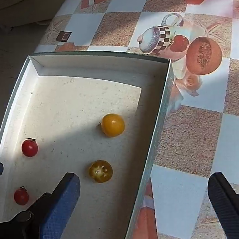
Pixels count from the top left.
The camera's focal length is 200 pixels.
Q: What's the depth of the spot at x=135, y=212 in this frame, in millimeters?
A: 158
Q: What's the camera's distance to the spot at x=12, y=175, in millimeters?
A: 260
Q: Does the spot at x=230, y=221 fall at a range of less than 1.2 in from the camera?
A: No
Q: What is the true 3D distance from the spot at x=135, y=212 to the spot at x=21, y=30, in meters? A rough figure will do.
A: 1.77
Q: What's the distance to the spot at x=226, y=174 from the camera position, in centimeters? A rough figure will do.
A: 16
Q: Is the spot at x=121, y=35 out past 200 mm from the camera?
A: Yes
